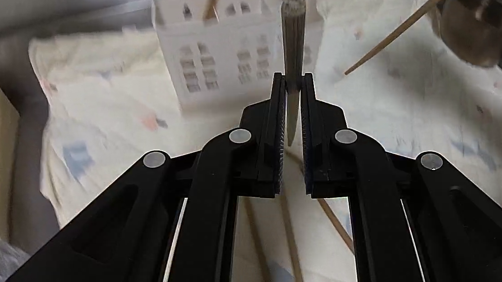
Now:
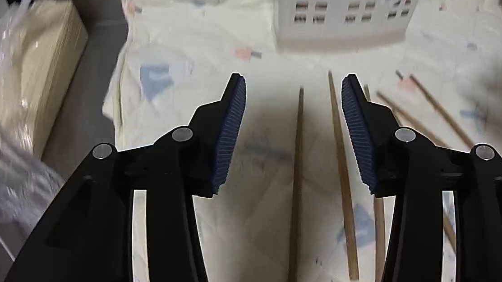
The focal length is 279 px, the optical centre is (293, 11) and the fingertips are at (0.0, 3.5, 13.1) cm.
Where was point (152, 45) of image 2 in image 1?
[70, 123]
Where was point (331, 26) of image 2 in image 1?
[227, 88]
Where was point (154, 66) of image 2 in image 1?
[73, 146]
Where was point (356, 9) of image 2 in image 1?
[248, 69]
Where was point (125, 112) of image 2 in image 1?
[59, 193]
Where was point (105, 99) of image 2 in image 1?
[40, 182]
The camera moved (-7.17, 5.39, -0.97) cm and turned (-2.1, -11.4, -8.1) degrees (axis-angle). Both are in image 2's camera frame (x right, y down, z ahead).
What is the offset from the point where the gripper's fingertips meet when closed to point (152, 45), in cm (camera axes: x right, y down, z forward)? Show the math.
Match in image 1: (70, 123)
Lens distortion: too large to triangulate
Depth by eye ≈ 32.0 cm
Right of the camera ≈ -17.9 cm
Down from the camera ≈ 4.4 cm
From the fingertips = (right, down, depth) - fingertips = (-17.9, 4.4, 32.0) - (0.0, 3.5, 13.1) = (-17.9, 0.9, 18.9) cm
Between the fingers? no
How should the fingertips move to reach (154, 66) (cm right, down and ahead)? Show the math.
Match in image 1: (73, 146)
Lens distortion: too large to triangulate
Depth by eye ≈ 29.2 cm
Right of the camera ≈ -16.3 cm
Down from the camera ≈ 6.4 cm
From the fingertips = (right, down, depth) - fingertips = (-16.3, 6.4, 29.2) - (0.0, 3.5, 13.1) = (-16.3, 2.9, 16.1) cm
Between the fingers? no
